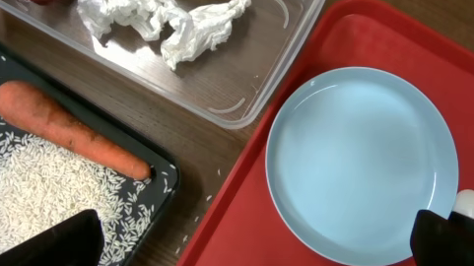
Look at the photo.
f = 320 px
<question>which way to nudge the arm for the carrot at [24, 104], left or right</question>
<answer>left</answer>
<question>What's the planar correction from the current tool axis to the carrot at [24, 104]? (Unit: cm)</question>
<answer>20.4cm left / 4.1cm down</answer>
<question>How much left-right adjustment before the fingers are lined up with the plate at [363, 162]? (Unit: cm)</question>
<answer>10.3cm right</answer>
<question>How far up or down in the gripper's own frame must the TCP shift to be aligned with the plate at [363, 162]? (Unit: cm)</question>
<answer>11.0cm down</answer>
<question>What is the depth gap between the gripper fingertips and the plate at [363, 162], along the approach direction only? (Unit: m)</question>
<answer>around 0.194m</answer>
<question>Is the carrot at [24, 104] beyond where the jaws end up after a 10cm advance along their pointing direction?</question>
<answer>yep</answer>
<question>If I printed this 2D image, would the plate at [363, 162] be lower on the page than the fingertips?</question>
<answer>nope</answer>
